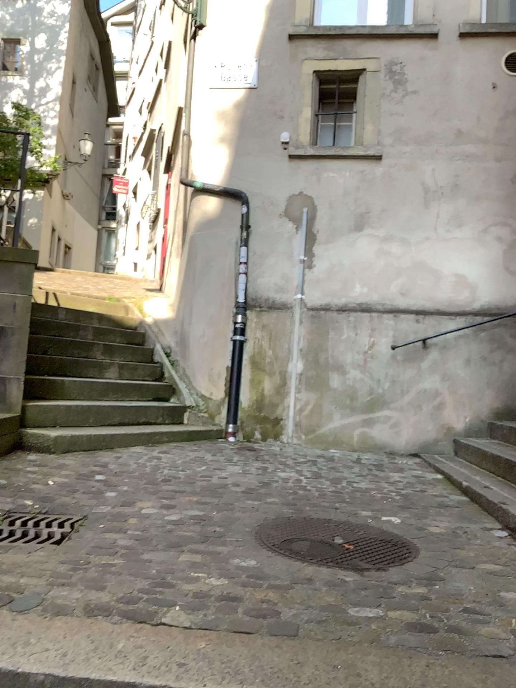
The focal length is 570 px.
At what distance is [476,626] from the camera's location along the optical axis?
1.75 metres

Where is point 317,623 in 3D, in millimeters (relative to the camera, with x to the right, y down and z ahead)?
(172, 836, 1701)

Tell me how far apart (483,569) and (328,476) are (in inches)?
65.6

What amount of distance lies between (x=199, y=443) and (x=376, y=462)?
1.49m

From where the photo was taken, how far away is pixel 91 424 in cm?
440

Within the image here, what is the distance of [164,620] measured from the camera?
165 cm

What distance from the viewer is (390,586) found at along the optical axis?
2016mm

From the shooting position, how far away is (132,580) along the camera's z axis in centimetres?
192

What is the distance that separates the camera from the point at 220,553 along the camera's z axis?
2.23m

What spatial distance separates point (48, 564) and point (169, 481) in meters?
1.45

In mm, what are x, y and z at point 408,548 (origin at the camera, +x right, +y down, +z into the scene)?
(634, 875, 2432)

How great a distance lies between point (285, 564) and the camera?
7.09ft

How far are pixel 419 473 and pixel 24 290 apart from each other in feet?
10.3

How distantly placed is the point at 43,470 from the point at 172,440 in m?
1.46

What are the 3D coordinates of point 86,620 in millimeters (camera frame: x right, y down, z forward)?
(-492, 793, 1630)

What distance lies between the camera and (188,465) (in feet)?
13.1

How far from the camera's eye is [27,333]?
4.32 meters
